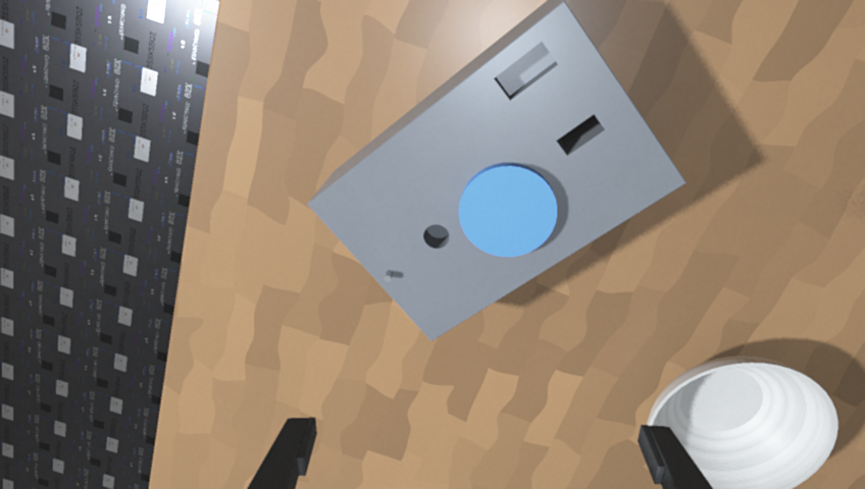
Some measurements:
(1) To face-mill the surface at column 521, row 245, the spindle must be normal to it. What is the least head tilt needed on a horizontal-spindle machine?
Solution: Approximately 90°.
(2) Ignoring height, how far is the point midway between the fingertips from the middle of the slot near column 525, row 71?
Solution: Approximately 0.06 meters.
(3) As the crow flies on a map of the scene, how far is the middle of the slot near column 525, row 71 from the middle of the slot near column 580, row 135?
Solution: Approximately 0.04 meters.
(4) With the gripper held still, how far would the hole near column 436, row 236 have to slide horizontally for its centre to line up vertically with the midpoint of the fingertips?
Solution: Approximately 0.04 meters.
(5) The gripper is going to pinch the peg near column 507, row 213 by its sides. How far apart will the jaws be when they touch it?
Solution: Approximately 0.05 meters.
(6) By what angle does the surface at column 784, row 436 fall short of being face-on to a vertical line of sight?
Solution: Approximately 45°.
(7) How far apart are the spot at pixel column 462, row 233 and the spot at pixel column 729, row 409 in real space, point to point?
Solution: Approximately 0.25 meters.
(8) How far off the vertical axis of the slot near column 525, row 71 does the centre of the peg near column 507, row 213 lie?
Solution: Approximately 0.07 meters.
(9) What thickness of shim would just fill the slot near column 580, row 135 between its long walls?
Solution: Approximately 0.01 meters.
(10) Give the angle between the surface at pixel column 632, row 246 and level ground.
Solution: Approximately 0°.
